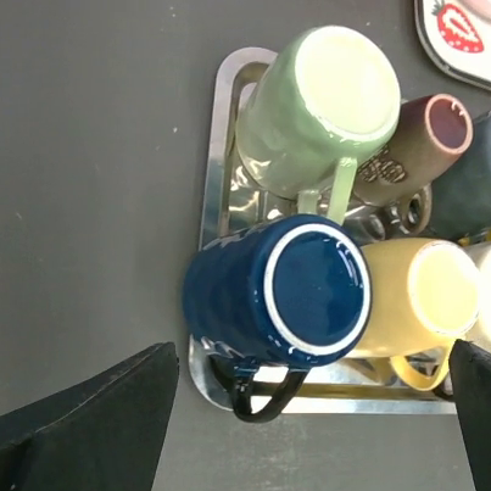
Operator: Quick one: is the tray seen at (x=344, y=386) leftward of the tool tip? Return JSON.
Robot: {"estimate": false}
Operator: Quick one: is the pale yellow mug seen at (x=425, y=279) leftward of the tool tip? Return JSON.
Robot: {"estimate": false}
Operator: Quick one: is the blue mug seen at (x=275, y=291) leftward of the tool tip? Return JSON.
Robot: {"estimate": true}
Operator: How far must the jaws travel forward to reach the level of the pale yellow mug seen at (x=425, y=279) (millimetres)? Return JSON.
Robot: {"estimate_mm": 99}
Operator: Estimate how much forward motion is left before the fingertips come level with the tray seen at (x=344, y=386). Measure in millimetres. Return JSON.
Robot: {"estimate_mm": 95}
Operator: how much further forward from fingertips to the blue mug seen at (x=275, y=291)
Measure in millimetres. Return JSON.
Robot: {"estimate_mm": 71}
